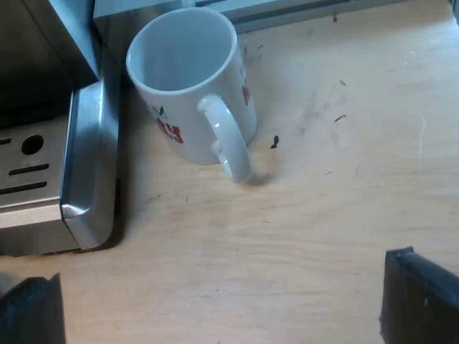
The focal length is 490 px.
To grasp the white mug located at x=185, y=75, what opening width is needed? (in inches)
About 3.0 inches.
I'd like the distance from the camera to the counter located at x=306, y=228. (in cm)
About 36.2 centimetres.
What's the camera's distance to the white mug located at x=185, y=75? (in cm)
About 40.9 centimetres.
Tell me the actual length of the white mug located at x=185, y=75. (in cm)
About 13.4 centimetres.
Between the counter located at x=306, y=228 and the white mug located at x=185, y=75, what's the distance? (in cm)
About 16.1 centimetres.
